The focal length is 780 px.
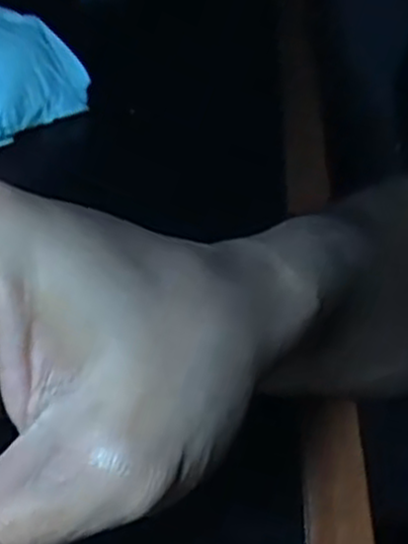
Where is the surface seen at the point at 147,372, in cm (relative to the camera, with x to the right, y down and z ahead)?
(-1.2, 2.1, 16.3)

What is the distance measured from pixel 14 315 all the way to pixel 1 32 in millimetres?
322

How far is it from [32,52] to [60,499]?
13.36 inches

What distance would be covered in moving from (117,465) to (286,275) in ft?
0.259

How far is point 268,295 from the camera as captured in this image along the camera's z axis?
19.9 cm

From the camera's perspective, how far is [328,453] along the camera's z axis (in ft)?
0.969

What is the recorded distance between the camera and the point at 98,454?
6.03 inches

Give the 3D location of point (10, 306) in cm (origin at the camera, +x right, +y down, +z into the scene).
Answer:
(-4.0, 0.7, 15.7)

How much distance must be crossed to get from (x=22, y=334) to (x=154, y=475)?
0.040 m

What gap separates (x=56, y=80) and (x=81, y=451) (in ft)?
1.102

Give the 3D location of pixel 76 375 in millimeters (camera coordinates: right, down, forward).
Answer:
(-27, 22, 163)

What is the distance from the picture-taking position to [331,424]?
11.83 inches

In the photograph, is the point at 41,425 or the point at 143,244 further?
the point at 143,244

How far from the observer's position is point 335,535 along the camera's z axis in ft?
0.894

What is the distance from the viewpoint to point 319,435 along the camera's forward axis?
0.980 ft

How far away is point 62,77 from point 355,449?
277 millimetres

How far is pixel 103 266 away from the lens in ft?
0.549

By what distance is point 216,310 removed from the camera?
0.593ft

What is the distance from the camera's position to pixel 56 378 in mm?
165
